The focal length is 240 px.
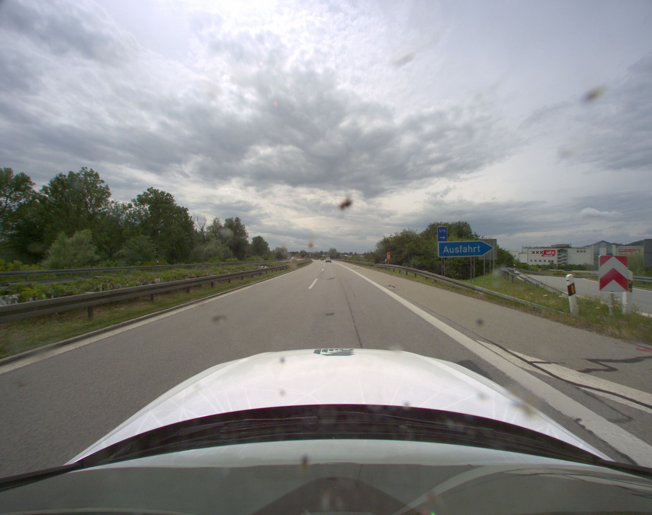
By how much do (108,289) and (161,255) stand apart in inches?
2780

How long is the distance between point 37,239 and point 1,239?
6.81 meters

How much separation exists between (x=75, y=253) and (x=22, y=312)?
28914 mm

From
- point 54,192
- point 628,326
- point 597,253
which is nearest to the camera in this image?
point 628,326

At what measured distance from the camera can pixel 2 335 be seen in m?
4.51

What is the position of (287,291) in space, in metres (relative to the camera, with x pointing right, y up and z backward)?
(-2.11, -1.69, -11.84)

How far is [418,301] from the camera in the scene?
8.22 metres

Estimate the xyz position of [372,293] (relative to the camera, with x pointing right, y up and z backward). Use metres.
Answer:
(1.78, -1.56, -10.38)

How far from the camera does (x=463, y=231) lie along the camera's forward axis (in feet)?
127

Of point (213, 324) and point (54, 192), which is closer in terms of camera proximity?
point (213, 324)

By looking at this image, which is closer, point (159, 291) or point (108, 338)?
point (108, 338)

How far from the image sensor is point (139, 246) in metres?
51.0

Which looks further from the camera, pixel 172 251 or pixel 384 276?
pixel 172 251

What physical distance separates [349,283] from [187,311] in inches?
353

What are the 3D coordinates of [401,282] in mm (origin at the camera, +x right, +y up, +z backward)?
(4197, -1534, -14391)

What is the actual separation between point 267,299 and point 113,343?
204 inches

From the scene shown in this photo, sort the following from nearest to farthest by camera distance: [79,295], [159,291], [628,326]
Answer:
[628,326] → [79,295] → [159,291]

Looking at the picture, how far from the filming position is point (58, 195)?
42.7m

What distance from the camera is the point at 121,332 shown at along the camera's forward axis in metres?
5.43

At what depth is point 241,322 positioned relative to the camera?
6.00 metres

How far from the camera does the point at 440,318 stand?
584 cm

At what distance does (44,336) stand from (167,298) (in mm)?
4022

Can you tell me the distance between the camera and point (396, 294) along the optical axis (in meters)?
9.93
